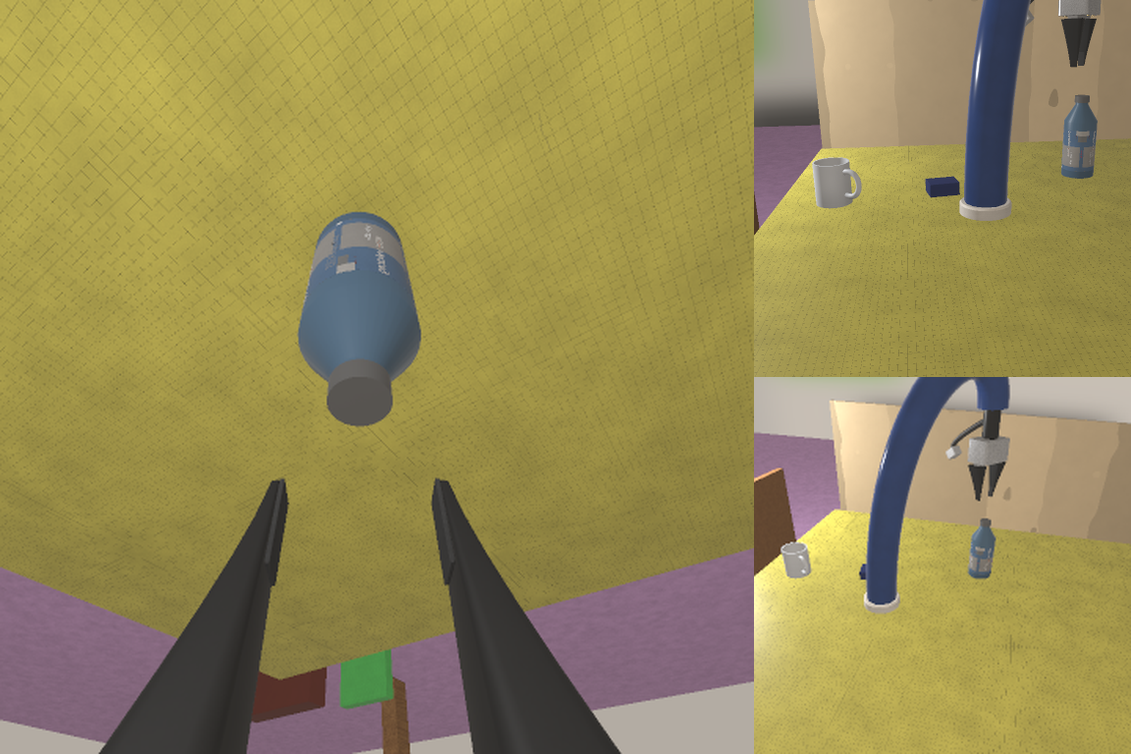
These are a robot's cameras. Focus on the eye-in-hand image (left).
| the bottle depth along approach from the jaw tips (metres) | 0.094 |
